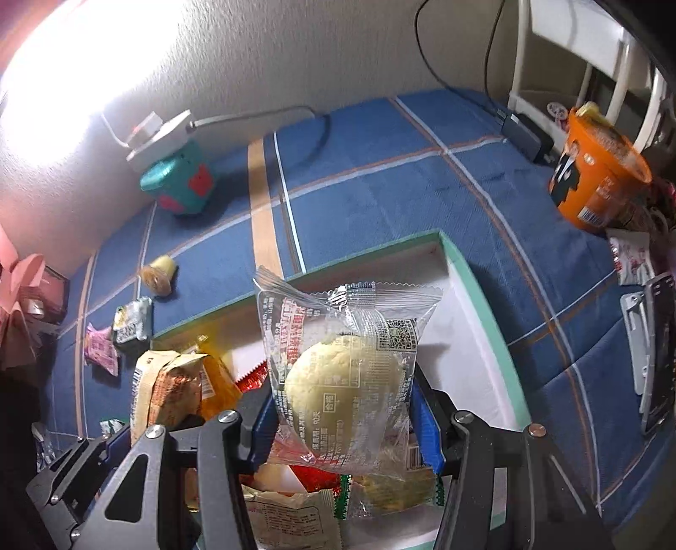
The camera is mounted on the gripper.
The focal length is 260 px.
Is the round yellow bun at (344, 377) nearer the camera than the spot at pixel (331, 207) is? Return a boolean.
True
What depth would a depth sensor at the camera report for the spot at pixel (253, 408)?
0.087 m
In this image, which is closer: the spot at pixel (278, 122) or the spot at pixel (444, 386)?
The spot at pixel (444, 386)
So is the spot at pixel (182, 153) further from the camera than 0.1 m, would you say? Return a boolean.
True
